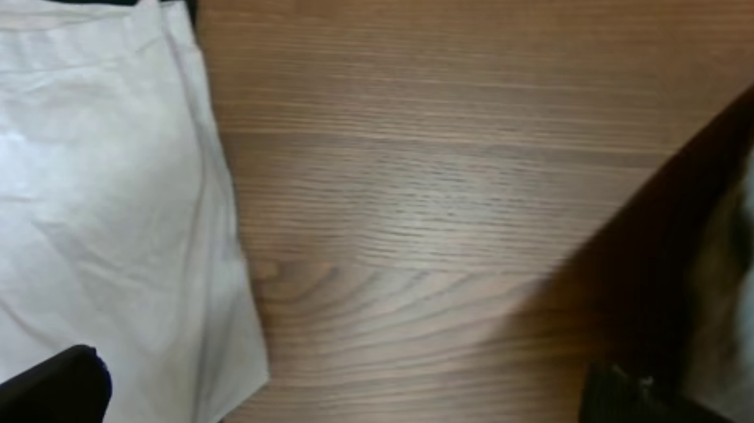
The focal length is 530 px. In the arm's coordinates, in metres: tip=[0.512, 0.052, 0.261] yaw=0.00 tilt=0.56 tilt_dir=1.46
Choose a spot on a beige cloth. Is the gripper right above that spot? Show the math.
Beige cloth: at (30, 236)
Where the gripper would land: (316, 277)
Error right in the image ≈ -0.176 m
Error up in the image ≈ 0.025 m
Image right, in the arm's axes = (cos(yaw), sin(yaw)) = (cos(0.00), sin(0.00)) = (1.000, 0.000)
Image up, in the arm's axes = (-sin(yaw), cos(yaw)) = (0.000, 1.000)
Move = error right * image right + error up * image up = -0.176 * (1.000, 0.000) + 0.025 * (0.000, 1.000) = (-0.176, 0.025) m
Goal = tip + move = (0.512, 0.052) + (-0.176, 0.025) = (0.336, 0.077) m
Length of the move = sqrt((-0.176)^2 + 0.025^2) = 0.178 m
Lined up (within 0.02 m)? 0.178 >= 0.02, so no
